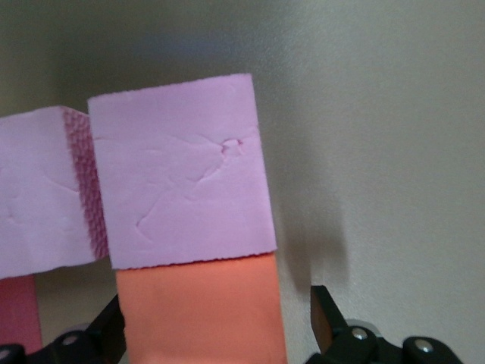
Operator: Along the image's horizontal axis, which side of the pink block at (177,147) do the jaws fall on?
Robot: right
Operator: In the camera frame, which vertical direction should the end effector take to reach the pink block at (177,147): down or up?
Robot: up
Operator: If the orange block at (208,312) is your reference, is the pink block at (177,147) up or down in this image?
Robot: up
